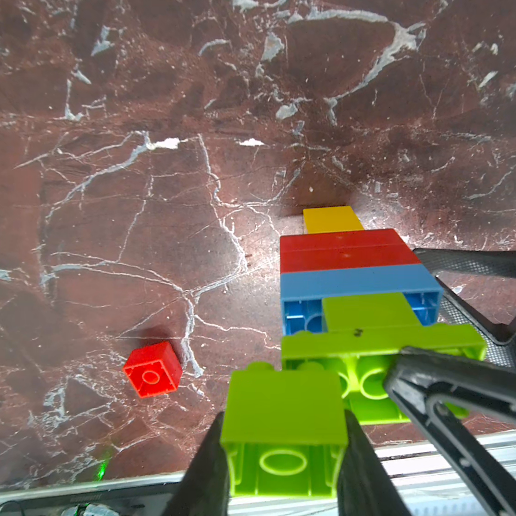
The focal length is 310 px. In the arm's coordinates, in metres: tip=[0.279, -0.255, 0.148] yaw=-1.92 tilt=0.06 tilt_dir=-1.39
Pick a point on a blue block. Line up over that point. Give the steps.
Blue block: at (307, 287)
Where the gripper would land: (285, 423)
Gap right in the picture ~ 0.012 m
Gap up in the picture ~ 0.017 m
Picture right, in the arm's axes = (cos(yaw), sin(yaw)) = (cos(-1.92), sin(-1.92)) = (-0.342, -0.940)
Picture up, in the arm's axes = (-sin(yaw), cos(yaw)) = (0.940, -0.342)
Move = gap right * picture right + gap up * picture up = 0.012 * (-0.342, -0.940) + 0.017 * (0.940, -0.342) = (0.012, -0.017) m
Target = tip + move = (0.279, -0.255) + (0.012, -0.017) = (0.291, -0.272) m
Distance to move = sqrt(0.012**2 + (-0.017)**2) = 0.021 m
Lined up to begin with (within 0.02 m)? 0.021 >= 0.02, so no
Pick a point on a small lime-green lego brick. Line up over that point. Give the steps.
Small lime-green lego brick: at (283, 435)
Where the gripper would land: (285, 423)
Gap right in the picture ~ -0.001 m
Gap up in the picture ~ 0.014 m (measured parallel to the ground, though from here the point appears below the landing spot)
Picture right, in the arm's axes = (cos(yaw), sin(yaw)) = (cos(-1.92), sin(-1.92)) = (-0.342, -0.940)
Picture up, in the arm's axes = (-sin(yaw), cos(yaw)) = (0.940, -0.342)
Move = gap right * picture right + gap up * picture up = -0.001 * (-0.342, -0.940) + 0.014 * (0.940, -0.342) = (0.014, -0.004) m
Target = tip + move = (0.279, -0.255) + (0.014, -0.004) = (0.293, -0.259) m
Distance to move = sqrt(0.014**2 + (-0.004)**2) = 0.015 m
Lined up to begin with (within 0.02 m)? 0.015 < 0.02, so yes
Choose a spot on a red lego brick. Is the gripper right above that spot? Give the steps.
Red lego brick: at (153, 370)
Where the gripper would land: (285, 423)
Gap right in the picture ~ -0.096 m
Gap up in the picture ~ -0.097 m (measured parallel to the ground, though from here the point appears above the landing spot)
Picture right, in the arm's axes = (cos(yaw), sin(yaw)) = (cos(-1.92), sin(-1.92)) = (-0.342, -0.940)
Picture up, in the arm's axes = (-sin(yaw), cos(yaw)) = (0.940, -0.342)
Move = gap right * picture right + gap up * picture up = -0.096 * (-0.342, -0.940) + (-0.097) * (0.940, -0.342) = (-0.058, 0.123) m
Target = tip + move = (0.279, -0.255) + (-0.058, 0.123) = (0.221, -0.132) m
Distance to move = sqrt((-0.058)**2 + 0.123**2) = 0.136 m
Lined up (within 0.02 m)? 0.136 >= 0.02, so no
